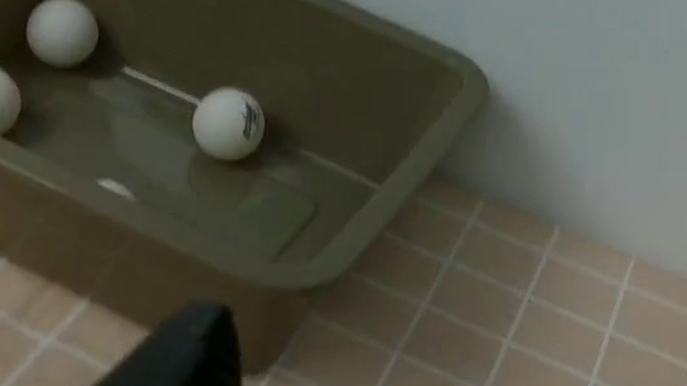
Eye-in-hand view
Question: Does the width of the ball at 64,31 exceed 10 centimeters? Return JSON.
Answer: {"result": false}

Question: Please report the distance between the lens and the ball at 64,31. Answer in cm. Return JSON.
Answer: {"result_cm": 68.4}

